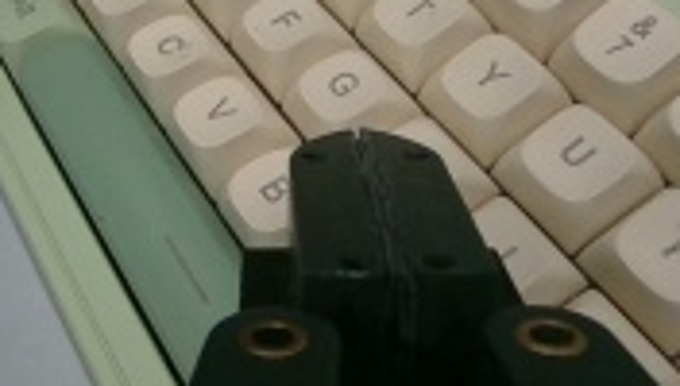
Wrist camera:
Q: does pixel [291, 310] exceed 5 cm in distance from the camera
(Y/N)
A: Y
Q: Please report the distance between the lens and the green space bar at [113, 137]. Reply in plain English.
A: The depth of the green space bar at [113, 137] is 14.1 cm.
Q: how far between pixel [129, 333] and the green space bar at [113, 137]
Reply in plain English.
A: Straight-line distance, pixel [129, 333] to the green space bar at [113, 137]: 3.5 cm.
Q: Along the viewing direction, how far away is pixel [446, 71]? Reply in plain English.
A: The range from the camera to pixel [446, 71] is 13.5 cm.
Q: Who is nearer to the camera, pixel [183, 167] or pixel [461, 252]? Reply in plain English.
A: Of pixel [183, 167] and pixel [461, 252], the one in front from the camera's view is pixel [461, 252].
